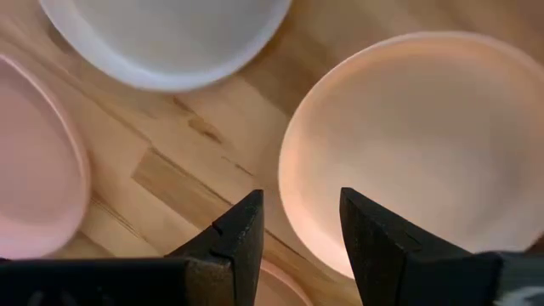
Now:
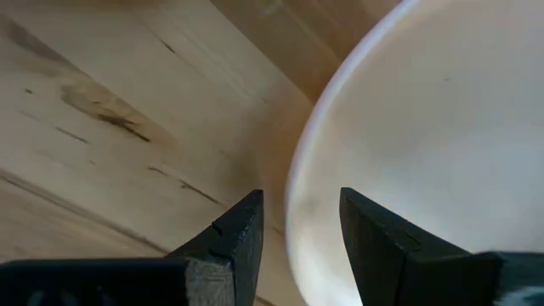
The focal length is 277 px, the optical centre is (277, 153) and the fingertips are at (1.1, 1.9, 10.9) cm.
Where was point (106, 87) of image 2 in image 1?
[205, 121]
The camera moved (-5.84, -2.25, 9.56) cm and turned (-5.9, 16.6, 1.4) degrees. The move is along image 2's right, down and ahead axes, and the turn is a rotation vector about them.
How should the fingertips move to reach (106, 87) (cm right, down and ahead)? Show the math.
Match in image 1: (205, 121)
Lens distortion: small
With the camera's turn undone = (205, 121) rotated by (5.9, -16.6, -1.4) degrees = (106, 88)
Parallax in y = 88 - 87 = 1 px, too small to triangulate
Depth by eye ≈ 9.2 cm
Right of the camera = (x - centre x) * depth / focal length = (106 - 277) * 9.2 / 277 = -5.7 cm
Down from the camera = (y - centre y) * depth / focal length = (87 - 153) * 9.2 / 277 = -2.2 cm
Offset = (right, down, depth) - fingertips = (-5.7, -2.2, 9.2) - (1.1, 1.9, 10.9) = (-6.8, -4.1, -1.7) cm
Between the fingers? no
